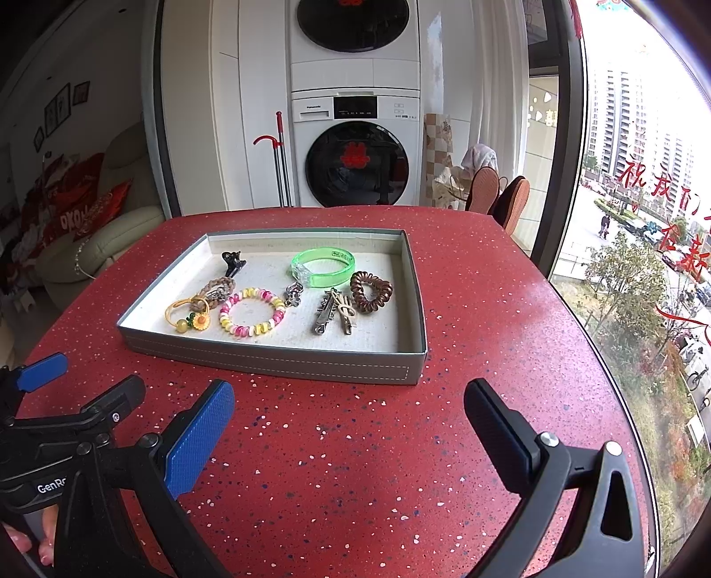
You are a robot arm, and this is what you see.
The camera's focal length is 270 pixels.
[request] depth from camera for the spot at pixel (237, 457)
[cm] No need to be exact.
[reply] around 15 centimetres
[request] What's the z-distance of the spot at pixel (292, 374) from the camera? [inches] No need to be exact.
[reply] around 8 inches
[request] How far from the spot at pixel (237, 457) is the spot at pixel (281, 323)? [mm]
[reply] around 132 millimetres
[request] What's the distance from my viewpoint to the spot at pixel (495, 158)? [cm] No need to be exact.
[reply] around 85 centimetres
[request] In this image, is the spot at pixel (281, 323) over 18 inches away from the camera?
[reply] no
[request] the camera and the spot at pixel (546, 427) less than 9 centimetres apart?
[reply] no
